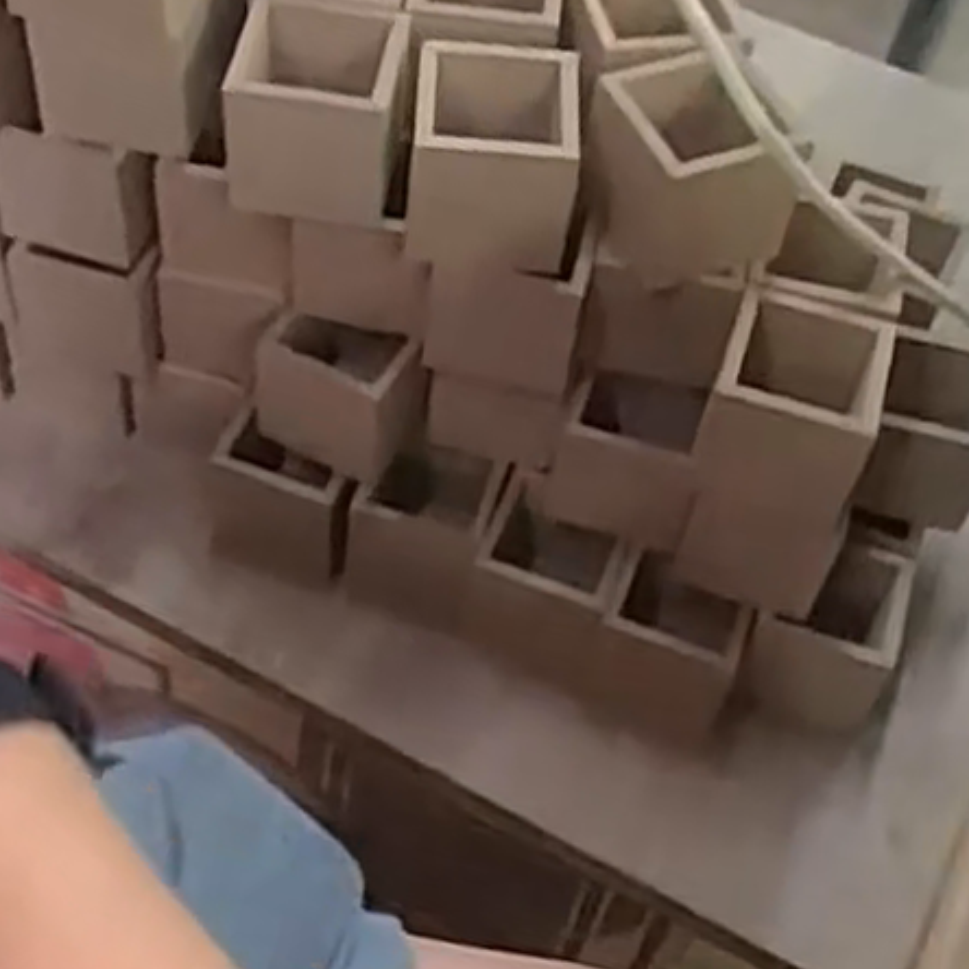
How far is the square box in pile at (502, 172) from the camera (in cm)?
60.4
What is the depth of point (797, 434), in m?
0.603
